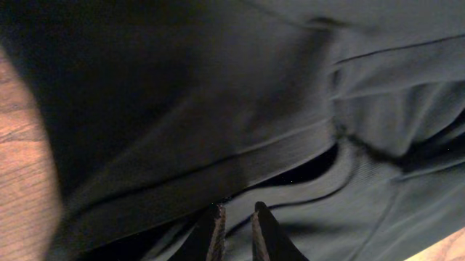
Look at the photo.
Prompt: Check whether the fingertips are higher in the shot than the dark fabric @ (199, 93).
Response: no

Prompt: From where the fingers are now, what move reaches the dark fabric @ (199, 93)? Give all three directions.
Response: left 20 mm, then up 29 mm, then forward 67 mm

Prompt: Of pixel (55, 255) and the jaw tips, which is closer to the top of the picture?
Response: the jaw tips

